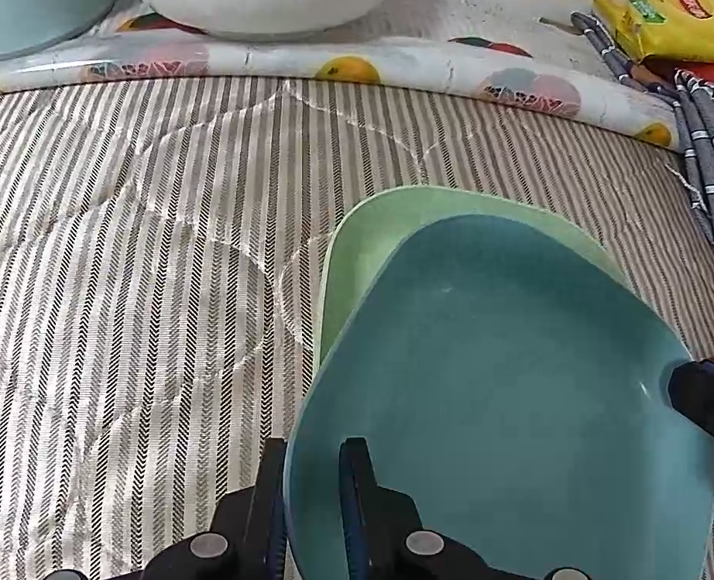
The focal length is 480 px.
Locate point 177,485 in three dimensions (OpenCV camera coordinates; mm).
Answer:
(-65, 71, 154)

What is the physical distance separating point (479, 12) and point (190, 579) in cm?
45.7

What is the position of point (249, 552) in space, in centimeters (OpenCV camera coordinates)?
(-1.8, 4.5, 7.2)

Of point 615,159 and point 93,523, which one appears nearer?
point 93,523

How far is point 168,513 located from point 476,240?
0.480 feet

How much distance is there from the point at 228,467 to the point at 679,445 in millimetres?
173

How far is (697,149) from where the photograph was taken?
28.7 cm

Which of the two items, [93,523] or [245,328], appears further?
[245,328]

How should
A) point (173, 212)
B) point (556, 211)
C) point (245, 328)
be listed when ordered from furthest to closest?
1. point (556, 211)
2. point (173, 212)
3. point (245, 328)

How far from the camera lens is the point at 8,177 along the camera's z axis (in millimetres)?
204

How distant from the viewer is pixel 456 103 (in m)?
0.289

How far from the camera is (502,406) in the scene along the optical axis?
0.503 feet

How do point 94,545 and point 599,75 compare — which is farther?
point 599,75

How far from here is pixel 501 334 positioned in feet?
0.533

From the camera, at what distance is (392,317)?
14.9 cm

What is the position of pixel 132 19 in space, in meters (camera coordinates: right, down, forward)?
(-0.162, -0.209, 0.289)

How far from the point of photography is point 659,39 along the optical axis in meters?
0.329

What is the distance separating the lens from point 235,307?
7.61 inches

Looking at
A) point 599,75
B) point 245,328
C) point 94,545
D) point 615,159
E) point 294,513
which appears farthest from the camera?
point 599,75

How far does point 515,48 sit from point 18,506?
0.446 meters

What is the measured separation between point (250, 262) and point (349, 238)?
4.8 cm

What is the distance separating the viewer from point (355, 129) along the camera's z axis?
258 millimetres

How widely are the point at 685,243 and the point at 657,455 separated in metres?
0.200
